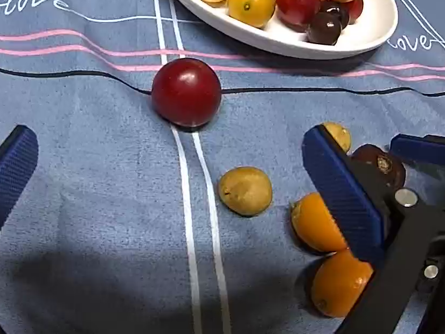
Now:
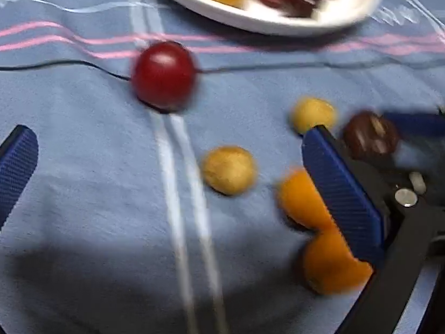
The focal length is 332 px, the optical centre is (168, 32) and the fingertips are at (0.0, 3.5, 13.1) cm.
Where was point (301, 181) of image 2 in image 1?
[314, 202]
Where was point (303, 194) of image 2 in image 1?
[316, 215]
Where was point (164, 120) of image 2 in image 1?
[183, 138]
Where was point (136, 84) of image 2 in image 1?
[156, 99]
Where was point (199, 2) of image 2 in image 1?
[222, 20]
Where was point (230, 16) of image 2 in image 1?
[253, 37]
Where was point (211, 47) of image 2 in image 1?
[233, 67]
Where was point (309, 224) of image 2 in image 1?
[320, 248]
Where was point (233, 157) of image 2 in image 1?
[250, 177]
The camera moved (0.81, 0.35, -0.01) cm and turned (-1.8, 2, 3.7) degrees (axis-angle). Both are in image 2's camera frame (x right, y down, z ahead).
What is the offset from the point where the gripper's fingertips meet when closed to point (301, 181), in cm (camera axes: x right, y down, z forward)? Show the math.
Match in image 1: (314, 202)
Lens distortion: too large to triangulate
Depth by eye ≈ 14.0 cm
Right of the camera ≈ 6.4 cm
Down from the camera ≈ 7.2 cm
From the fingertips = (right, down, depth) − fingertips = (6.4, 7.2, 14.0) − (0.0, 3.5, 13.1) = (6.4, 3.7, 0.9) cm
Is that point where the fingertips would close? no
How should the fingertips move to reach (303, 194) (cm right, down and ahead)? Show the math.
Match in image 1: (316, 215)
Lens distortion: too large to triangulate
Depth by eye ≈ 13.4 cm
Right of the camera ≈ 6.4 cm
Down from the camera ≈ 7.6 cm
From the fingertips = (right, down, depth) − fingertips = (6.4, 7.6, 13.4) − (0.0, 3.5, 13.1) = (6.4, 4.1, 0.3) cm
Is that point where the fingertips would close? no
